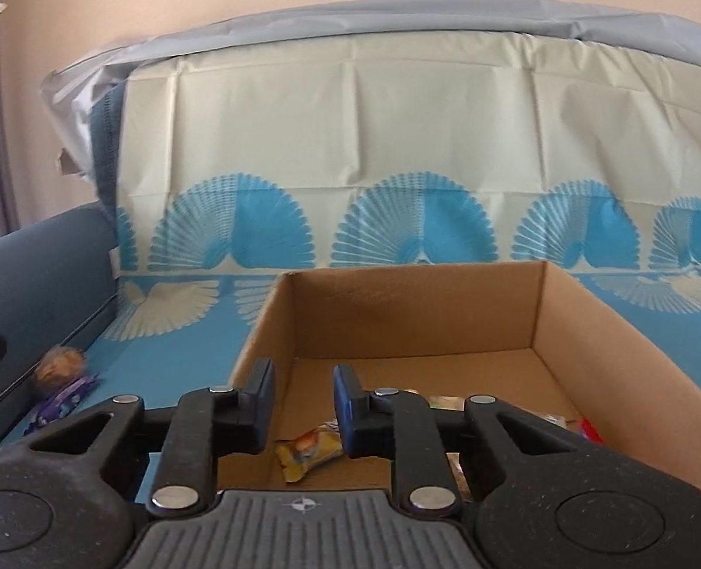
(1) Estimate how far from the lens the yellow snack packet at pixel [309, 447] is.
Solution: 30.8 cm.
(2) Report the depth value at the dark blue sofa armrest at pixel [6, 275].
Solution: 40.4 cm.
(3) Is the point at [509, 187] at less than 30 cm from the camera? Return a boolean.
Solution: False
(4) ok so the open cardboard box at pixel [595, 334] and the brown round snack at pixel [60, 366], which one is further away from the camera in this shot
Solution: The brown round snack.
(5) Distance of the brown round snack at pixel [60, 366] relative to the dark blue sofa armrest at pixel [6, 275]?
Solution: 13.1 cm.
